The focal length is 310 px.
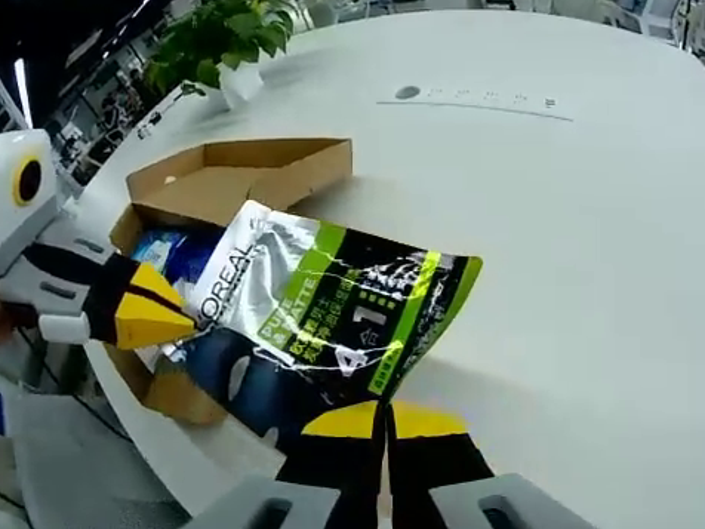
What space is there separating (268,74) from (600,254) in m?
0.85

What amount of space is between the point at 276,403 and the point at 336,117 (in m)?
0.42

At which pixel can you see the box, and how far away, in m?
[225,175], 0.388 m

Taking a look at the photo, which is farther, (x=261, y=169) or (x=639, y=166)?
(x=261, y=169)

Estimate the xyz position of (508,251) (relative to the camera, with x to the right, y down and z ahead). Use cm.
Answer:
(12.8, -1.1, 23.4)

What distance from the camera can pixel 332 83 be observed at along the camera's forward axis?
529 millimetres

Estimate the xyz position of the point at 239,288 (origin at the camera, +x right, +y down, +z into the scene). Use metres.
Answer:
(-0.067, 0.014, 0.176)

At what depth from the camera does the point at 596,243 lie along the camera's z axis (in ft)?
0.67

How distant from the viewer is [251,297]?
0.567 feet

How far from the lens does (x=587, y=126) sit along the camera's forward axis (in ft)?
0.89

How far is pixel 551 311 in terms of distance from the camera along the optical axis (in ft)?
0.64

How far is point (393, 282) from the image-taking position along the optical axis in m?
0.15

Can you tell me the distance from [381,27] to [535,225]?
0.78m

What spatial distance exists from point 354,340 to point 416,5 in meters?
4.77

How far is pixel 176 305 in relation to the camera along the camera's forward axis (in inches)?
6.37

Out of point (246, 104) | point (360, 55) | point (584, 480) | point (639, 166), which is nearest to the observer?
point (584, 480)

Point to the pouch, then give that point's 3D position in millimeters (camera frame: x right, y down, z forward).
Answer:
(332, 307), at (-10, 22, 156)

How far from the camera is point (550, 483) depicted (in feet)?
0.44
